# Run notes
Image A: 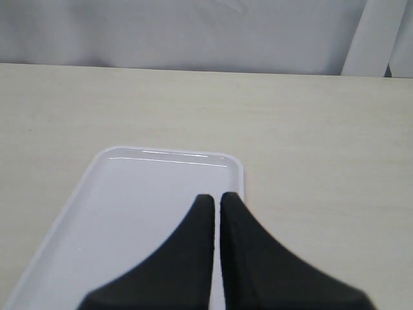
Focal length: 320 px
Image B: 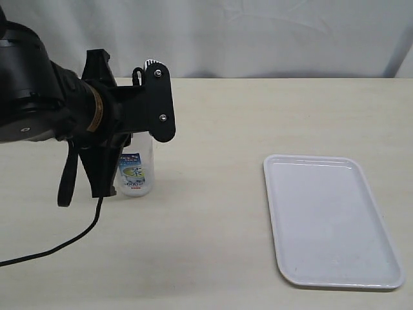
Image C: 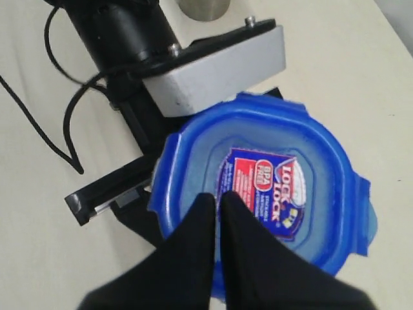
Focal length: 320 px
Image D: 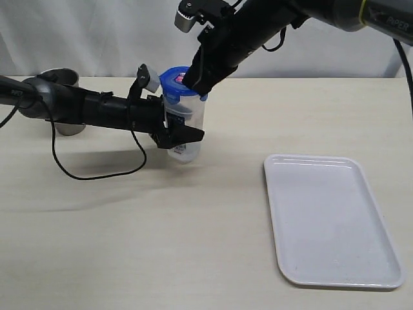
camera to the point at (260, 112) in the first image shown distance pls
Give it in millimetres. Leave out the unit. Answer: 559
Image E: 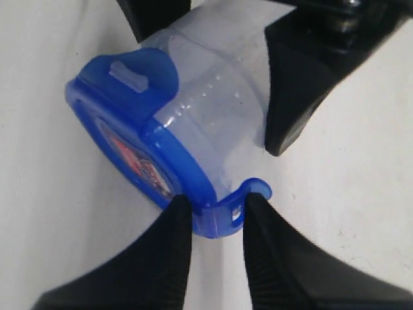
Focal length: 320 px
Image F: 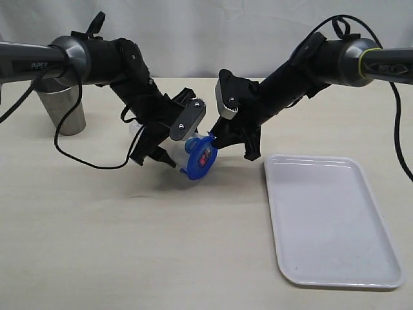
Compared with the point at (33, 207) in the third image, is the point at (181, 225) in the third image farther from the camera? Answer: No
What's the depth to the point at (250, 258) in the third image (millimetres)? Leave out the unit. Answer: 72
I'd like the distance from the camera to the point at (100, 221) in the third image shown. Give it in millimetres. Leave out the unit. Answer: 299
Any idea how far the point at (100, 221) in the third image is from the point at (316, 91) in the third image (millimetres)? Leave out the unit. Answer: 263
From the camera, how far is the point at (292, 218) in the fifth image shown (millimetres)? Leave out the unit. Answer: 193
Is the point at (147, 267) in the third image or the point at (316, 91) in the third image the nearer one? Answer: point at (147, 267) in the third image
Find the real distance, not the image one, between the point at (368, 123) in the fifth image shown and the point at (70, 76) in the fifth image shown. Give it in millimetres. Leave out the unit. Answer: 196
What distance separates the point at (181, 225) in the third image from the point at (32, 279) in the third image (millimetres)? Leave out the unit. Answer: 256
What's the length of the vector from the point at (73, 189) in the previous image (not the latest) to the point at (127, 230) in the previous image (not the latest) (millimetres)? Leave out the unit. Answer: 38
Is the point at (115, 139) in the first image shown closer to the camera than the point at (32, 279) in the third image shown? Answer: No
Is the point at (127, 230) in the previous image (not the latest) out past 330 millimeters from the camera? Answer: No
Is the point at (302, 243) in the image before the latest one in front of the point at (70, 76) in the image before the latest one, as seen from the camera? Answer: Yes
